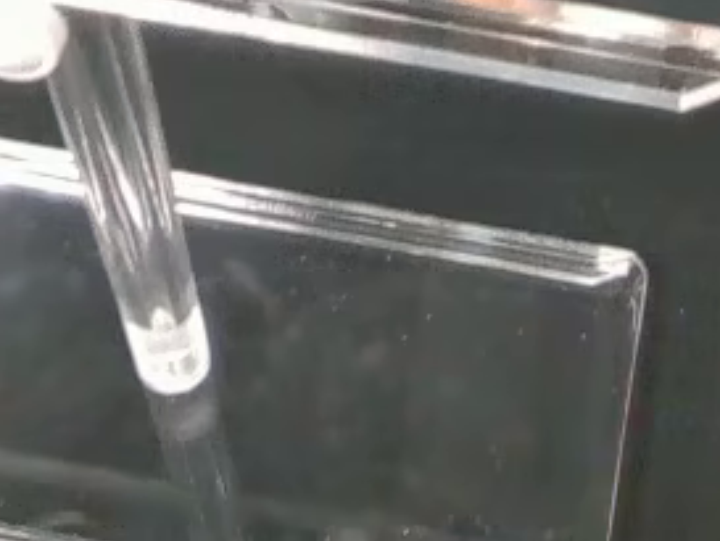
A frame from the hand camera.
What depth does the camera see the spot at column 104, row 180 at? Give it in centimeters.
Looks like 28 centimeters.
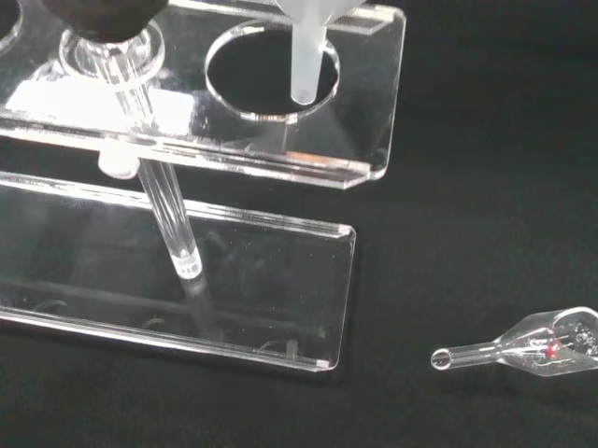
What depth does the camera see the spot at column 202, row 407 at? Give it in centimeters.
Looks like 32 centimeters.
